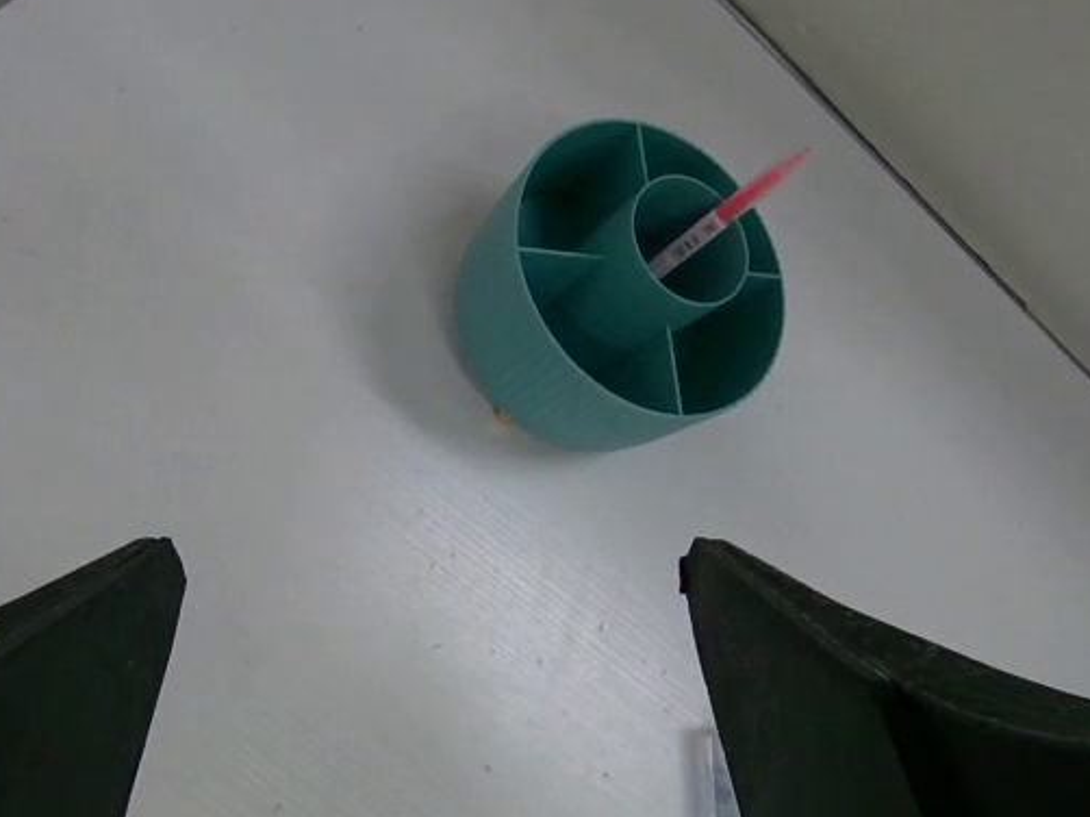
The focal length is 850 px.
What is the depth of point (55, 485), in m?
0.358
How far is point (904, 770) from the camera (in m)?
0.077
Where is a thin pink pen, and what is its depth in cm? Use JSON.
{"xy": [711, 224], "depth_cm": 38.2}
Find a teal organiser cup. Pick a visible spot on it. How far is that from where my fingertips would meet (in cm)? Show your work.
Where the fingertips would meet: pixel (430, 557), depth ~ 14.9 cm
Teal organiser cup: pixel (604, 355), depth ~ 41.5 cm
Forward = object depth - fingertip depth = 41.5 - 14.9 = 26.6 cm
Right of the fingertips ~ 7.4 cm
Down from the fingertips ~ -6.9 cm
Straight-line distance = sqrt(forward**2 + right**2 + down**2) = sqrt(26.6**2 + 7.4**2 + (-6.9)**2) = 28.5 cm
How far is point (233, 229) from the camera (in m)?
0.414
